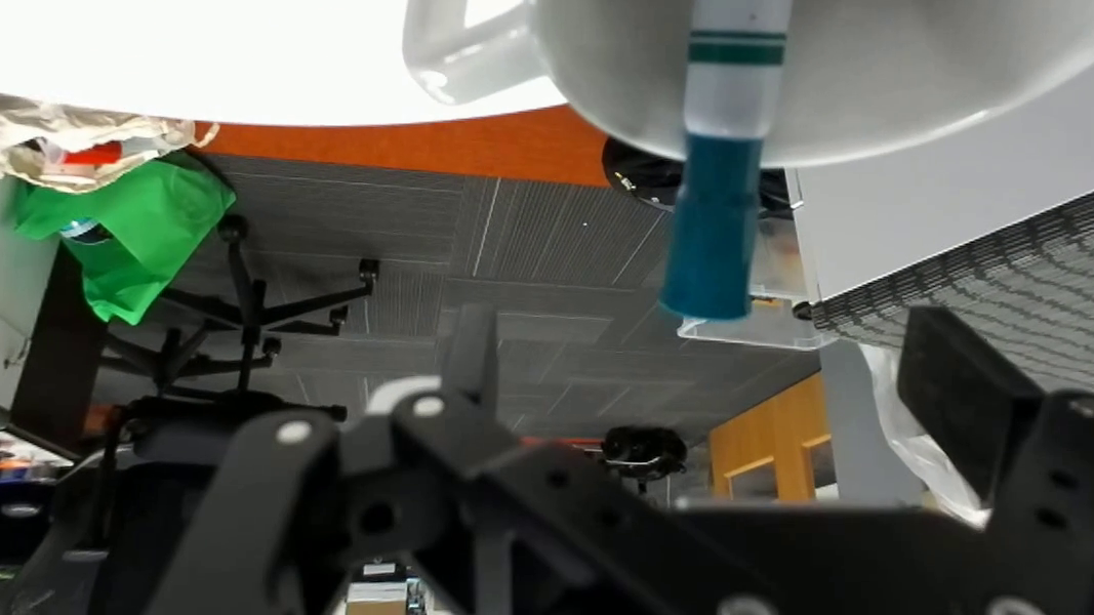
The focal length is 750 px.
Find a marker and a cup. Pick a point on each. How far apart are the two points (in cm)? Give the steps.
Marker: at (736, 96), depth ≈ 12.7 cm
Cup: at (919, 30), depth ≈ 13.2 cm
Offset in the image plane ≈ 3.5 cm
Depth offset = 13.2 - 12.7 = 0.5 cm
Straight-line distance = sqrt(offset in the image plane^2 + depth offset^2) = sqrt(3.5^2 + 0.5^2) = 3.5 cm
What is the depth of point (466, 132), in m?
1.632
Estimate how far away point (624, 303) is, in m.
2.620
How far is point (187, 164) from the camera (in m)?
1.669
